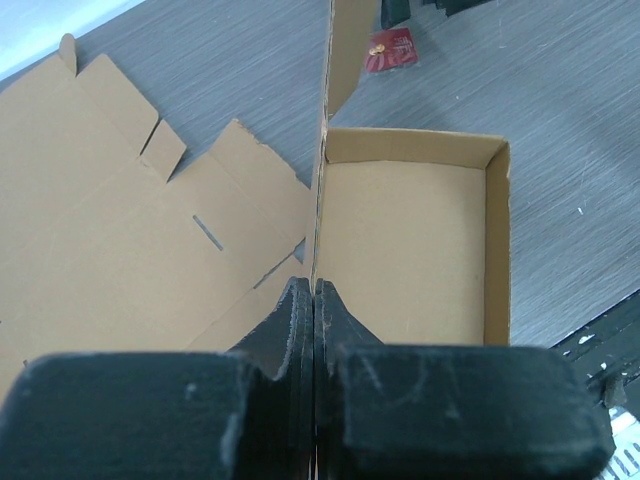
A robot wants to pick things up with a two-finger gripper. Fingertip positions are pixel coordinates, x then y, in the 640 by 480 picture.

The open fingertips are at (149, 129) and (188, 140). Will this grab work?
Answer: No

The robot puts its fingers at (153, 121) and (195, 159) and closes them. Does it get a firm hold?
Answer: Yes

